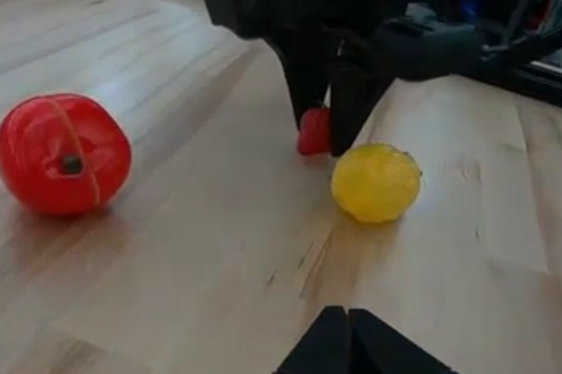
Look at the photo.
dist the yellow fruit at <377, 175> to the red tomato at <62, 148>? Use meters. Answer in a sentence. A straight line from the yellow fruit at <377, 175> to the red tomato at <62, 148> would be 0.159 meters long.
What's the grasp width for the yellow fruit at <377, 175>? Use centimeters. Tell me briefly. Width-wise, the yellow fruit at <377, 175> comes in at 5.1 centimeters.
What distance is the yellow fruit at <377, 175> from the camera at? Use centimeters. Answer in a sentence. In camera coordinates, the yellow fruit at <377, 175> has a depth of 28.4 centimeters.
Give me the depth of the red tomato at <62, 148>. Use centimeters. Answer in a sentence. In camera coordinates, the red tomato at <62, 148> has a depth of 22.8 centimeters.
